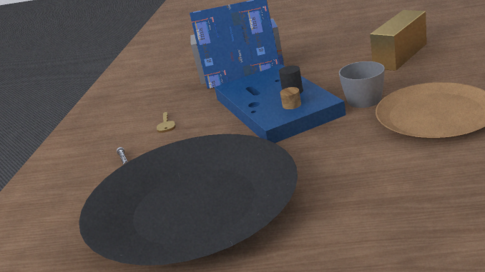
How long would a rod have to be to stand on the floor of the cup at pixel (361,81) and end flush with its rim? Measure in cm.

4 cm

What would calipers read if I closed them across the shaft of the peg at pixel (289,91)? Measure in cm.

2 cm

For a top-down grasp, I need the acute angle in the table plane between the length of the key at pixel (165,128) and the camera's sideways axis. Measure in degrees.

82 deg

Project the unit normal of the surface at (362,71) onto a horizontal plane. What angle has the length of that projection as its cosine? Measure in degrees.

7 deg

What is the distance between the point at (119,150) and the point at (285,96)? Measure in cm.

21 cm

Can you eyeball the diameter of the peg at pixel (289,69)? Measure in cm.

3 cm

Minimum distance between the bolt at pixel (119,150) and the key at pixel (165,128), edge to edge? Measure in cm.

5 cm

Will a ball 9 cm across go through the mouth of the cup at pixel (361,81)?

No

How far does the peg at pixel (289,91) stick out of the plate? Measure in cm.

2 cm

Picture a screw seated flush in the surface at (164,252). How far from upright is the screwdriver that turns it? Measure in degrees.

23 deg

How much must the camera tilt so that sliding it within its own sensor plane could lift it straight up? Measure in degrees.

28 deg

